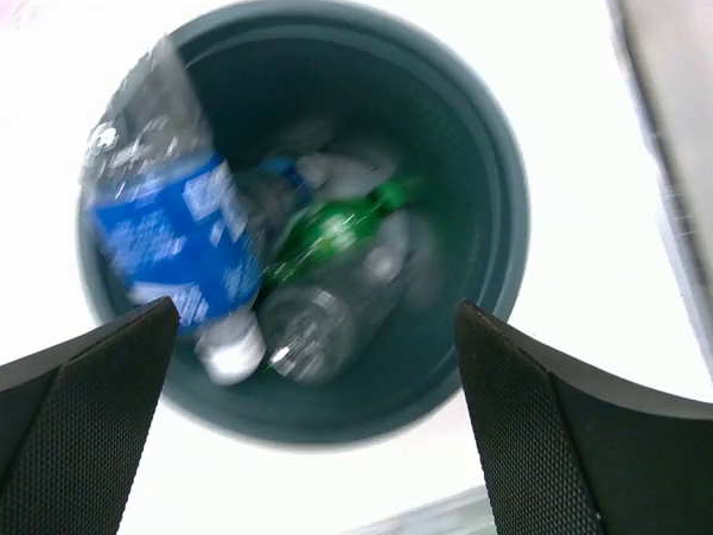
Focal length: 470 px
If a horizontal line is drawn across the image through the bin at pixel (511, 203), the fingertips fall below it.
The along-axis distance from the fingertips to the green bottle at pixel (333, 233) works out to 204 millimetres.
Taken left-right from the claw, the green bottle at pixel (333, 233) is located 5 millimetres right.
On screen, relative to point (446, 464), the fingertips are higher.
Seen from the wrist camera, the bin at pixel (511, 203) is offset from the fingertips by 95 millimetres right.
